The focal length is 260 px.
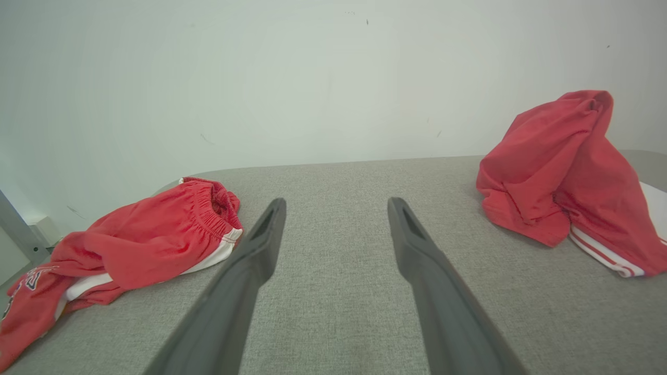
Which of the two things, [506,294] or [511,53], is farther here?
[511,53]

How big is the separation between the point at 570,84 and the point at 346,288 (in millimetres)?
771

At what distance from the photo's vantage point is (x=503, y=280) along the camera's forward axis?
9.01 inches

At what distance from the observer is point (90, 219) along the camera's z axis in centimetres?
73.6

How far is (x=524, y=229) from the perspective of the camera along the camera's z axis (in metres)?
0.261

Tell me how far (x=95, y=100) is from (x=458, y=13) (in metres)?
0.863

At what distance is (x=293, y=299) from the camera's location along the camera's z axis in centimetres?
22.6

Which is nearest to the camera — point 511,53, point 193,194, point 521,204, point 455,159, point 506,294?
point 506,294

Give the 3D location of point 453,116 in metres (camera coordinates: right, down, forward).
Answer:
(0.300, -0.204, 0.628)

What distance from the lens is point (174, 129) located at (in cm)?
62.3

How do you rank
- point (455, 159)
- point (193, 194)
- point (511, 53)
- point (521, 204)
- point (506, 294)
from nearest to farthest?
point (506, 294) → point (521, 204) → point (193, 194) → point (455, 159) → point (511, 53)

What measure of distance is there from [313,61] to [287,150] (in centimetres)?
21.8

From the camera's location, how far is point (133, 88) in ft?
1.892

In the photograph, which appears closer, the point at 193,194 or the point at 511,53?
the point at 193,194

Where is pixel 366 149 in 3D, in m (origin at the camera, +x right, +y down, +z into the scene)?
(0.086, -0.126, 0.662)

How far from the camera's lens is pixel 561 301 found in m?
0.209

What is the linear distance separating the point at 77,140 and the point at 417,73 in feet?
2.874

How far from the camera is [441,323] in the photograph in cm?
6.2

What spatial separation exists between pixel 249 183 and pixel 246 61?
31.5 cm

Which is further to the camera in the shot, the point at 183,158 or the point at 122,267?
the point at 183,158

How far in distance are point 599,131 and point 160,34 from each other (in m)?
0.761

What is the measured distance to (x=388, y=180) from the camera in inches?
15.62

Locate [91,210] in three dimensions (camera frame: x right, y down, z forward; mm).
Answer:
(-722, 38, 723)
